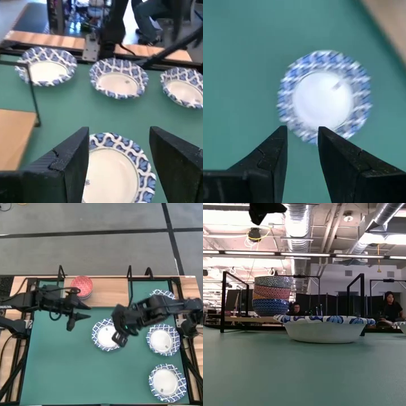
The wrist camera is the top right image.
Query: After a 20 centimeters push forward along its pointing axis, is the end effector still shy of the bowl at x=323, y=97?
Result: Yes.
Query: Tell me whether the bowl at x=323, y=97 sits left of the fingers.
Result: No.
